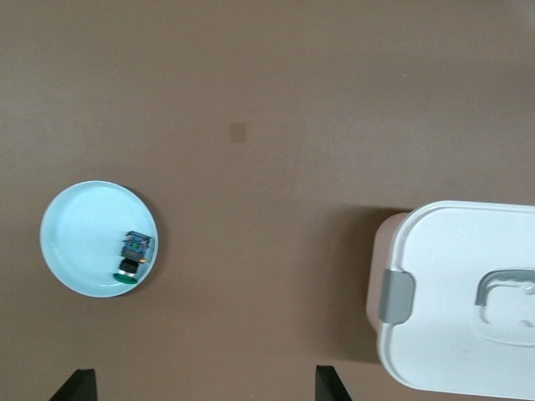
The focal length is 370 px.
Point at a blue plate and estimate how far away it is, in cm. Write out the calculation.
Location: (77, 231)
Endpoints: (56, 196), (141, 281)
Apparent span = √((141 − 56)² + (281 − 196)²) = 120 px
Physical span ≈ 18.7 cm
Distance = focal length × physical span / apparent span = 370 × 18.7 / 120 = 57.7 cm
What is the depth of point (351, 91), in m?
0.56
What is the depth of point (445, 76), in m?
0.55
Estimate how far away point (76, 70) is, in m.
0.56
